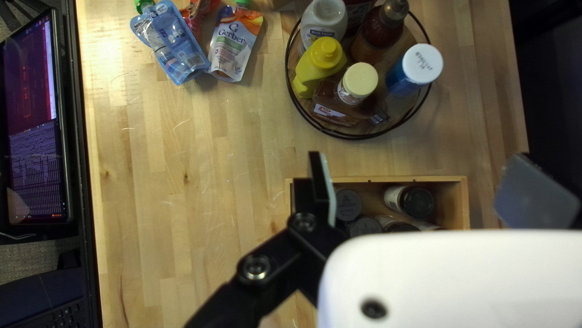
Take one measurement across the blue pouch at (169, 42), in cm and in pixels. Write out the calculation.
True span ≈ 7.1 cm
Edge pixels: (155, 54), (188, 28)
Apparent span = sqrt((188 - 155)^2 + (54 - 28)^2) = 42 px
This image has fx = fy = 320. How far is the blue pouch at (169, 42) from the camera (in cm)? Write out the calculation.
Distance from the camera = focal length * true span / apparent span = 320 * 7.1 / 42 = 54.1 cm
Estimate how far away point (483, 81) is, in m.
0.562
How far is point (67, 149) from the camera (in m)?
0.535
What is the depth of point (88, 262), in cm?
53.7
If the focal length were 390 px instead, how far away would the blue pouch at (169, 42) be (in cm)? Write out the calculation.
Distance from the camera = focal length * true span / apparent span = 390 * 7.1 / 42 = 65.9 cm
